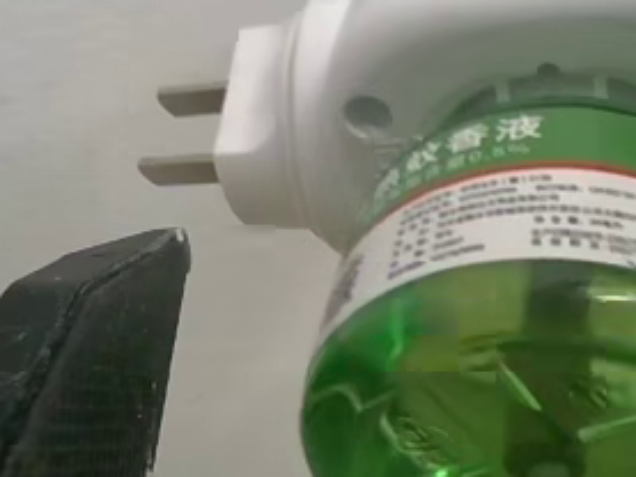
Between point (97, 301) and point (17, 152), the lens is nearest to point (97, 301).
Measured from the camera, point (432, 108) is 9.8 centimetres away.
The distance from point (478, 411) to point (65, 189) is 14.1 centimetres.
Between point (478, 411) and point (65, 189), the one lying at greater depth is point (65, 189).
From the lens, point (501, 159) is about 8.4 centimetres away.
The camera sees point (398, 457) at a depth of 8.7 centimetres.
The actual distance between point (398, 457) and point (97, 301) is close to 3.1 centimetres.
